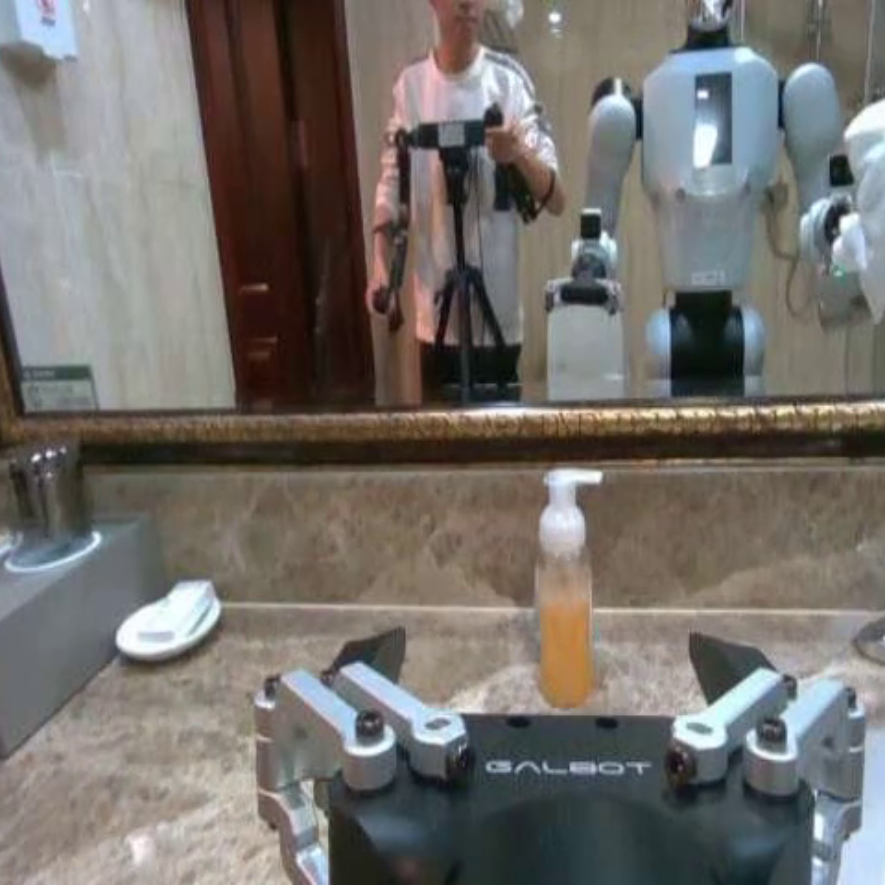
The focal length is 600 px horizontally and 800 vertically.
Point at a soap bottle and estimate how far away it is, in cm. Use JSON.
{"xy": [561, 572], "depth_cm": 51.9}
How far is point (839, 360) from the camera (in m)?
2.637
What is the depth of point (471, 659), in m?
0.585
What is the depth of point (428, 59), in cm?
164.4
